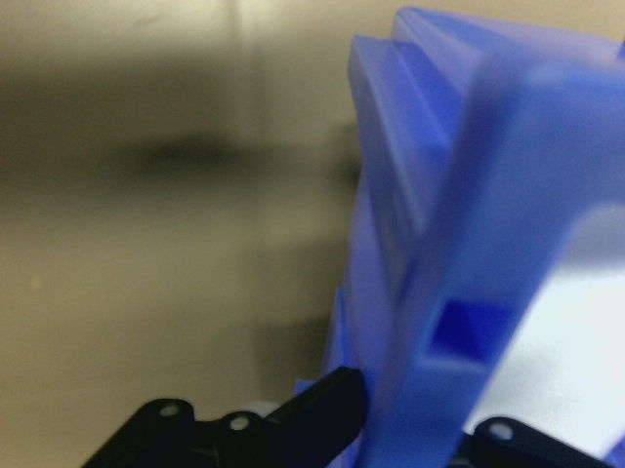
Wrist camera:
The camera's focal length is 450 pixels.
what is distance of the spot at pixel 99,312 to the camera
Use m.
approx. 0.285 meters
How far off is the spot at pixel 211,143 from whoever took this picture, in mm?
approx. 263 millimeters
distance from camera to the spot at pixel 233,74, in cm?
approx. 25.4 centimeters
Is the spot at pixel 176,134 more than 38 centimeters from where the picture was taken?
no
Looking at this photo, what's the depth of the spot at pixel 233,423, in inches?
approx. 4.3 inches
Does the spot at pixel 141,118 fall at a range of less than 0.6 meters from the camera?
yes
